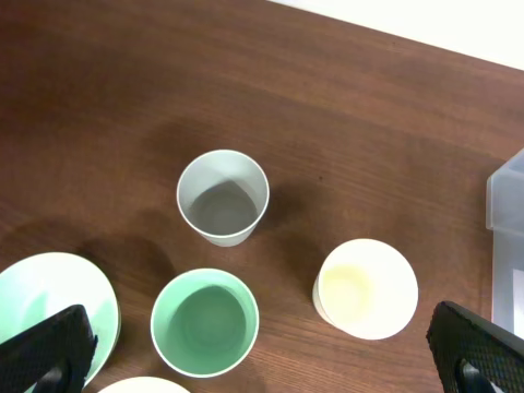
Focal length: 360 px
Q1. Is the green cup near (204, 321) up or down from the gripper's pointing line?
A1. Down.

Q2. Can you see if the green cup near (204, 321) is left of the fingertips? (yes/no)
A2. yes

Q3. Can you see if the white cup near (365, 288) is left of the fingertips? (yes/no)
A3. no

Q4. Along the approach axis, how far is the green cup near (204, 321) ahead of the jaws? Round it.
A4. 18 centimetres forward.

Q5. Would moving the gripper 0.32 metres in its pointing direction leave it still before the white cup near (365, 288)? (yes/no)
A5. no

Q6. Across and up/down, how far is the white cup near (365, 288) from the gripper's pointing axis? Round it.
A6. 10 centimetres right and 16 centimetres down.

